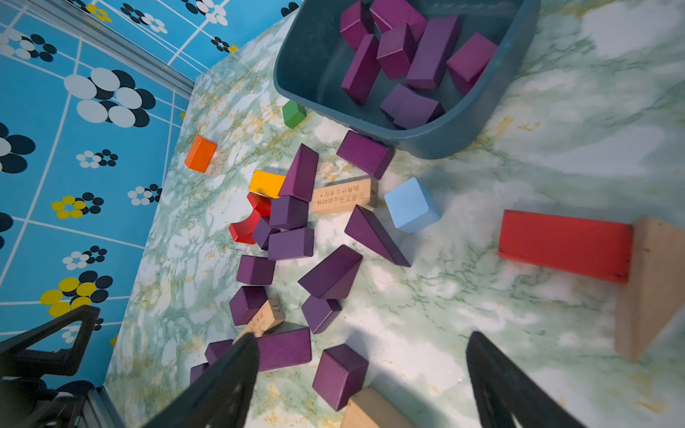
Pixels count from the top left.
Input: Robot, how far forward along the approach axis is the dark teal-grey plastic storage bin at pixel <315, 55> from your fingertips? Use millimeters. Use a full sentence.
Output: The dark teal-grey plastic storage bin lies ahead of the gripper tips, along the gripper axis, by 288 mm.
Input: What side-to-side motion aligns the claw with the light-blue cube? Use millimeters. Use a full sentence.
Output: The arm's lateral step to align the jaws with the light-blue cube is 43 mm right.
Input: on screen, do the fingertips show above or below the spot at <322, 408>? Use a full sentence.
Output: In the photo, the fingertips are above the spot at <322, 408>.
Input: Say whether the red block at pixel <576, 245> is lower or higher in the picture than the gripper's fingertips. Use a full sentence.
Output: The red block at pixel <576, 245> is higher in the picture.
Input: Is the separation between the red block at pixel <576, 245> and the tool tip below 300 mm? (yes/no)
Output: yes
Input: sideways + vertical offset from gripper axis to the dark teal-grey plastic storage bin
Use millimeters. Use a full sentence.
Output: The sideways and vertical offset from the gripper's axis to the dark teal-grey plastic storage bin is 55 mm left and 115 mm up.
